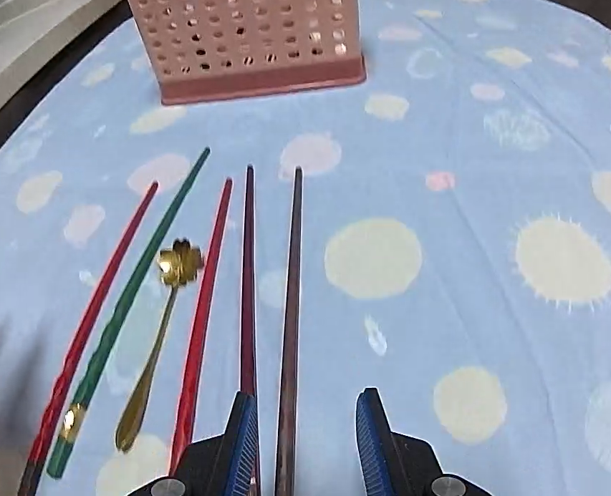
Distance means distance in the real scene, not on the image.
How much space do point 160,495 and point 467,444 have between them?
135mm

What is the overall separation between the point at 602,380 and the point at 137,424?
0.219 meters

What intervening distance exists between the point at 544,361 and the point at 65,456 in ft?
0.769

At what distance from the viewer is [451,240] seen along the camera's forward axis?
0.232 m

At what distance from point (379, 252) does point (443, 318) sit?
5.1 cm

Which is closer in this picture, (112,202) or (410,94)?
(112,202)

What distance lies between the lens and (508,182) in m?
0.258

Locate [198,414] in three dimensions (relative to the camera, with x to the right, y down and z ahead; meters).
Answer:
(-0.049, 0.074, 0.187)

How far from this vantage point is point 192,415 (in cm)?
18.6

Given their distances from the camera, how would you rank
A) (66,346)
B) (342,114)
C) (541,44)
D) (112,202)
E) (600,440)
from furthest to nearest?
1. (541,44)
2. (342,114)
3. (112,202)
4. (66,346)
5. (600,440)

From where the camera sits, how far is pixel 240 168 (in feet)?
0.979

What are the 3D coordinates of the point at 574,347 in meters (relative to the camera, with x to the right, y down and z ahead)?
(0.129, 0.044, 0.181)

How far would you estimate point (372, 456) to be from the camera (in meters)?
0.092

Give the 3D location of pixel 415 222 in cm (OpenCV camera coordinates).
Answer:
(6.2, -1.5, 24.5)

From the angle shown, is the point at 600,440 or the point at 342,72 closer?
the point at 600,440

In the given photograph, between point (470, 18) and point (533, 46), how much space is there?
0.088 m

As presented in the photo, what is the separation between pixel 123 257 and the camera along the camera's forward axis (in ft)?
0.854

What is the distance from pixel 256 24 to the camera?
318mm

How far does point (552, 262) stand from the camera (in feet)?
0.704

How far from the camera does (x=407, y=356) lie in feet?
0.632

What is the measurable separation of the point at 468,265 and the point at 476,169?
81 millimetres

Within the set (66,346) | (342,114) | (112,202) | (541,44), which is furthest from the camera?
(541,44)

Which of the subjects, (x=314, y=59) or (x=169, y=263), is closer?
(x=169, y=263)
